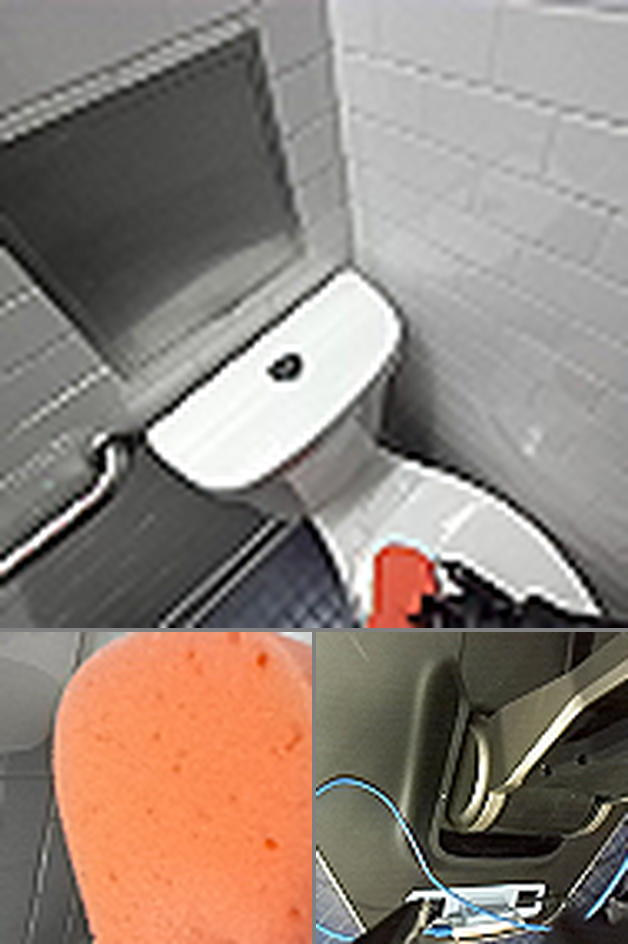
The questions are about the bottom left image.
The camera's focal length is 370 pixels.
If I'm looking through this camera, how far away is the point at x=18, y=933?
The depth is 28.3 in.
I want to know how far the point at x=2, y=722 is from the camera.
Roughly 12.7 in.
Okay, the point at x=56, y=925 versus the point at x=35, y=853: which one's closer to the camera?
The point at x=35, y=853, I think.
